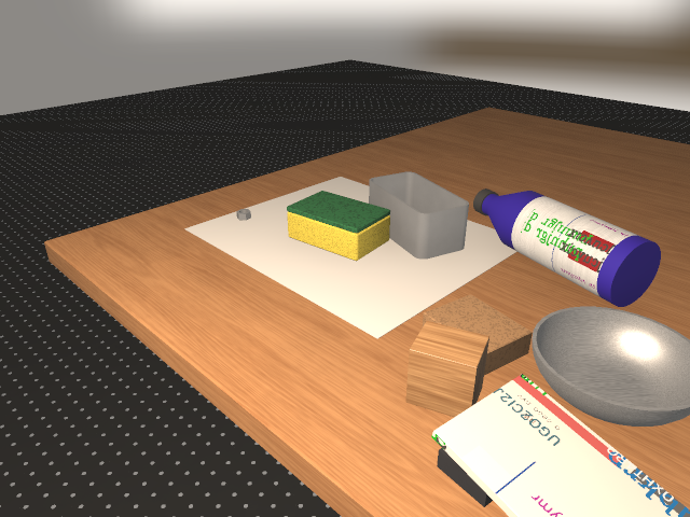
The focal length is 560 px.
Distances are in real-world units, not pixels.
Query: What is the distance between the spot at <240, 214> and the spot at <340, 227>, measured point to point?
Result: about 6 inches
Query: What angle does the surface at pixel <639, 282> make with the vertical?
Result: about 0 degrees
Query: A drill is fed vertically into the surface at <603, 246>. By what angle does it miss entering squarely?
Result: about 42 degrees
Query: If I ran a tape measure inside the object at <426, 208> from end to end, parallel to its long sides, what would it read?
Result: about 5 inches
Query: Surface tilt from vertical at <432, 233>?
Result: about 0 degrees
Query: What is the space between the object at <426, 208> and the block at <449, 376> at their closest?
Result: about 8 inches
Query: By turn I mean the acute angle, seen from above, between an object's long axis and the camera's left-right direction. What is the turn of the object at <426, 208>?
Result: about 63 degrees
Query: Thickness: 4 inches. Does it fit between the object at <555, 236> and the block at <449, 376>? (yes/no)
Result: yes
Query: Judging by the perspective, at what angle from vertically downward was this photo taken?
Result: about 62 degrees
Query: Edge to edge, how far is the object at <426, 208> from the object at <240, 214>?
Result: about 6 inches
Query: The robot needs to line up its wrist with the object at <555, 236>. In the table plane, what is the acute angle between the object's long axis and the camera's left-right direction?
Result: about 61 degrees
